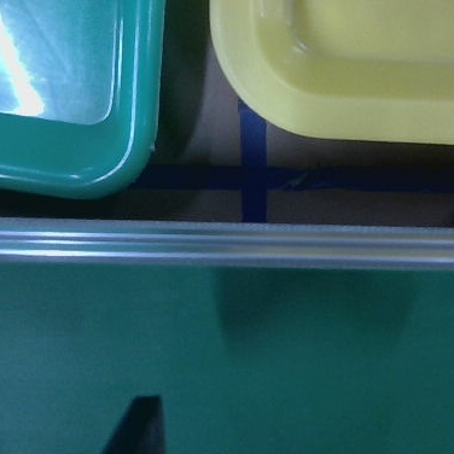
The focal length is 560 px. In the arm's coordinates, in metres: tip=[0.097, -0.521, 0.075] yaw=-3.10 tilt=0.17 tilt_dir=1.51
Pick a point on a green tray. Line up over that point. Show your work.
Green tray: at (33, 10)
Where the gripper would land: (328, 384)
Gap right in the image ≈ -0.101 m
Gap up in the image ≈ 0.112 m
Image right, in the arm's axes = (cos(yaw), sin(yaw)) = (cos(-3.10), sin(-3.10)) = (-0.999, -0.042)
Image up, in the arm's axes = (-sin(yaw), cos(yaw)) = (0.042, -0.999)
Move = gap right * image right + gap up * image up = -0.101 * (-0.999, -0.042) + 0.112 * (0.042, -0.999) = (0.106, -0.108) m
Target = tip + move = (0.097, -0.521) + (0.106, -0.108) = (0.203, -0.629) m
Length of the move = sqrt(0.106^2 + (-0.108)^2) = 0.151 m
Lined up already (within 0.02 m)? 0.151 >= 0.02, so no
